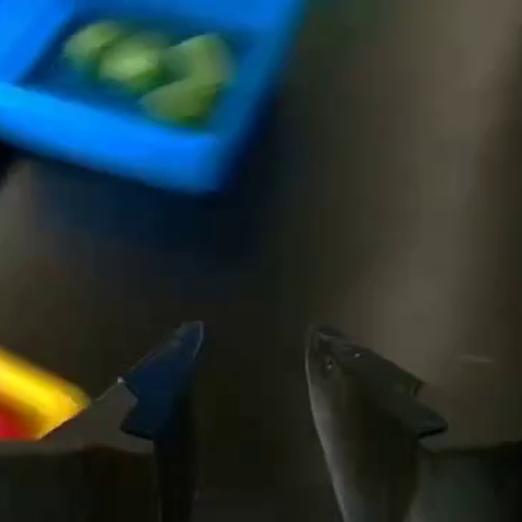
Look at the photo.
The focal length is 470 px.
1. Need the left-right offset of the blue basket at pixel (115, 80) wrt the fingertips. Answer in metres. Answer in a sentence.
The side-to-side move that centers the gripper on the blue basket at pixel (115, 80) is 0.068 m to the left.
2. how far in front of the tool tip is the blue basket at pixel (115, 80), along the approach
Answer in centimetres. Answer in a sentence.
Moving straight along its axis, the tool tip reaches the level of the blue basket at pixel (115, 80) after 17.9 cm.
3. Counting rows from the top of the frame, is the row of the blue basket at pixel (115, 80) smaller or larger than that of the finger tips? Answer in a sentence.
The row number is smaller for the blue basket at pixel (115, 80).
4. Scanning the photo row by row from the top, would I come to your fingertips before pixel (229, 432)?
Yes.
